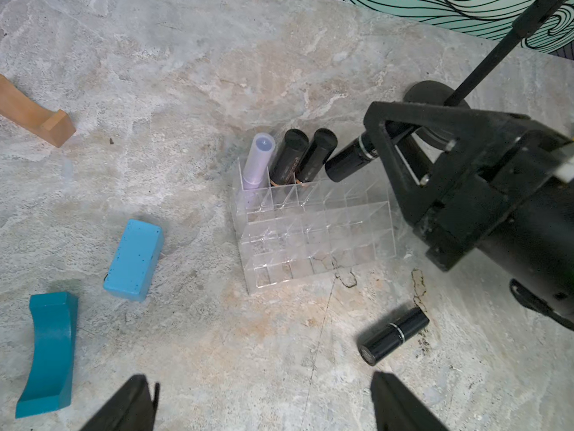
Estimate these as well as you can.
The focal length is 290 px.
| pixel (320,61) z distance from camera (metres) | 0.431 |
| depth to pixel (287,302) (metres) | 0.279 |
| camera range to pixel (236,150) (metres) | 0.328 |
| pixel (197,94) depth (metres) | 0.341 |
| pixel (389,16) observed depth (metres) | 0.535 |
